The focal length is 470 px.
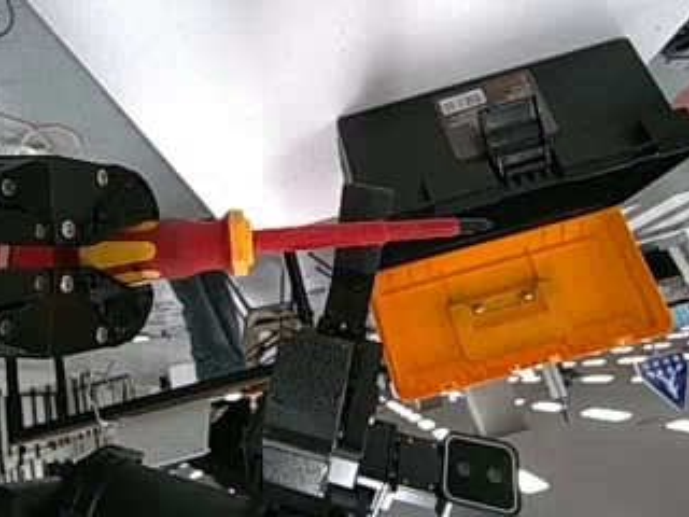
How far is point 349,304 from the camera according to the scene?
0.290 meters

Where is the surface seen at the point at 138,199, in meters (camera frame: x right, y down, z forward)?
(-0.076, -0.022, 0.166)

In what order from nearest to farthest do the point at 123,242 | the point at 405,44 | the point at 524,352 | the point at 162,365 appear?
the point at 123,242 < the point at 405,44 < the point at 524,352 < the point at 162,365

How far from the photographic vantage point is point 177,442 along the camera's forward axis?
4.958 ft

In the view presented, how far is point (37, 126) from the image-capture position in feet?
4.663

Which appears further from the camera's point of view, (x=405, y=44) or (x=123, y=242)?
(x=405, y=44)

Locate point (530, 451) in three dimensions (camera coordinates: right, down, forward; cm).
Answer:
(235.4, 245.9, 614.1)

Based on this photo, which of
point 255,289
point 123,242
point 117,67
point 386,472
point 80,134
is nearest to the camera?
point 123,242

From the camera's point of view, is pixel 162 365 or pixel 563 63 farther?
pixel 162 365

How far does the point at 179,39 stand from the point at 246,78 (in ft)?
0.249

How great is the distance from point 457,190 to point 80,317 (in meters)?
0.400

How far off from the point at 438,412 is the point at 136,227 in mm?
6822

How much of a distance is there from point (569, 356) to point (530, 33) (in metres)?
0.388

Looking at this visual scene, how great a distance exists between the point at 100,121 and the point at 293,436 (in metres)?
1.636

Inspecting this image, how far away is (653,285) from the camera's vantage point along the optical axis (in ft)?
2.079

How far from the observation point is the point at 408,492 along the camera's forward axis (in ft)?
0.989

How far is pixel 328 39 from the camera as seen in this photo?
0.401 meters

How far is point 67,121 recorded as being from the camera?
1448 mm

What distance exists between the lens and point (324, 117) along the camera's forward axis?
512mm

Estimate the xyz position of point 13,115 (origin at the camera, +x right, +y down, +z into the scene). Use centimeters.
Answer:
(-102.4, -44.5, 135.4)

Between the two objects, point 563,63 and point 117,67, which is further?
point 563,63

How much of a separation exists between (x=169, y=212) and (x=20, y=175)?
2.248 meters

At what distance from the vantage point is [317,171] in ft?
2.075
